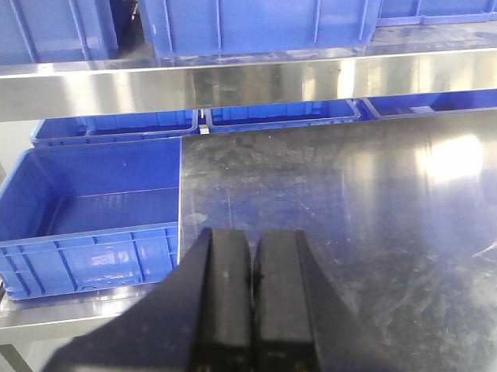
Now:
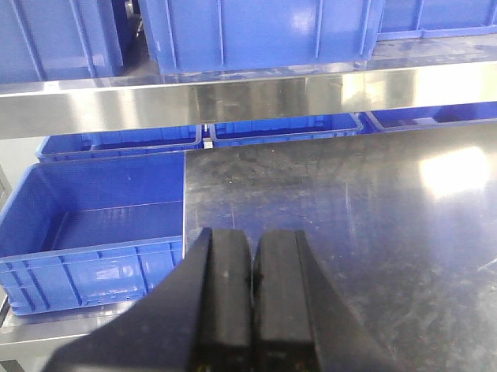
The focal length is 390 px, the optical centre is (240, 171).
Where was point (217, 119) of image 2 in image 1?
[213, 104]
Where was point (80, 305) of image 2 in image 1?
[75, 290]
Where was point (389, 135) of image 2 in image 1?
[386, 122]
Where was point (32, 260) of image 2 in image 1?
[27, 245]
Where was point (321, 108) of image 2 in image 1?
[319, 94]
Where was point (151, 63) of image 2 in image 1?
[146, 46]
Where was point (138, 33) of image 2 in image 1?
[133, 16]
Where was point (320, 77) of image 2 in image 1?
[318, 62]
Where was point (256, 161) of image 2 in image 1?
[253, 147]
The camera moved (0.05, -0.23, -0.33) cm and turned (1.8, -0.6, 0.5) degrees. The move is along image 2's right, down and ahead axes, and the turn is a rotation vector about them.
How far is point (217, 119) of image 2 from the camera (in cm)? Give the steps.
In image 1: (213, 104)
Lens distortion: small
Without the rotation = (213, 104) rotated by (-1.8, 0.6, -0.5) degrees = (217, 117)
Parallax in y = 117 - 119 = -2 px, too small to triangulate
Estimated depth ≈ 50.4 cm
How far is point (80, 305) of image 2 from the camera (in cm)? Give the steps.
In image 1: (75, 290)
Lens distortion: small
Without the rotation = (75, 290) rotated by (-1.8, 0.6, -0.5) degrees = (79, 304)
Parallax in x = 79 - 80 = -1 px, too small to triangulate
Estimated depth ≈ 78.1 cm
